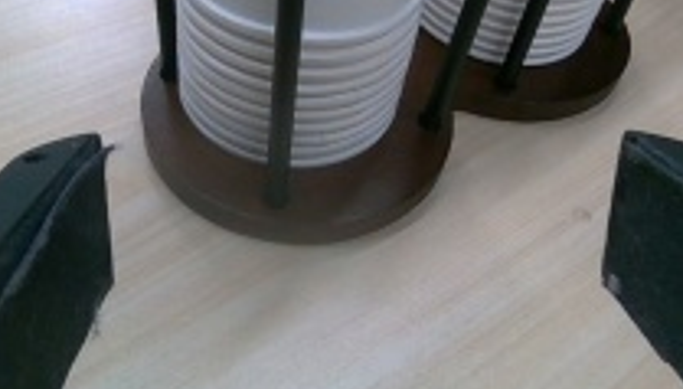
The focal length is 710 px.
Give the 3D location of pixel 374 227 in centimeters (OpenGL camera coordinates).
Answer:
(0.9, -1.0, -22.1)

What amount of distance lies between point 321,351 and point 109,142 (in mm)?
100

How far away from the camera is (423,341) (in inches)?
8.08

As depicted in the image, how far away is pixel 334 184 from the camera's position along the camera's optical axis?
0.220m

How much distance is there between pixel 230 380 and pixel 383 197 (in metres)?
0.072

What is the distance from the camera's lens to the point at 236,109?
206 millimetres

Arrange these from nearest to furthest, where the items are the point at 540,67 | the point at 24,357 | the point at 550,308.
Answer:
the point at 24,357, the point at 550,308, the point at 540,67

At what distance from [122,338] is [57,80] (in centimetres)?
10.7

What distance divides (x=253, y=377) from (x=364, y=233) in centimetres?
5.6

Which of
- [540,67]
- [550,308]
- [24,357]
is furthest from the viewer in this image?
[540,67]

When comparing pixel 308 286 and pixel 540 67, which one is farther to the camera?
pixel 540 67

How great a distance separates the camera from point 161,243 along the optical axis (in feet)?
0.696

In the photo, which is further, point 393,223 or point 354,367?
point 393,223

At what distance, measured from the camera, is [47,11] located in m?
0.271

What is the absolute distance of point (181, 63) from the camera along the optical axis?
0.219 meters

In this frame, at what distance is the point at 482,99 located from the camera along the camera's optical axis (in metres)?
0.260

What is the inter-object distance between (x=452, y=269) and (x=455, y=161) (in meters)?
0.045

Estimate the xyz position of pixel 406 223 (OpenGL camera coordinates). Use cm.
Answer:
(2.0, -0.9, -23.0)

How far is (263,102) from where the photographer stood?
20.0cm

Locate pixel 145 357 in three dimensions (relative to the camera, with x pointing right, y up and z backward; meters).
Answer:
(-0.053, -0.043, -0.189)

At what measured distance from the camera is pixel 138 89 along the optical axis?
9.85 inches

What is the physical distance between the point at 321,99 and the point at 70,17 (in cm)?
13.2

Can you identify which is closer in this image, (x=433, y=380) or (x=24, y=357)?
(x=24, y=357)
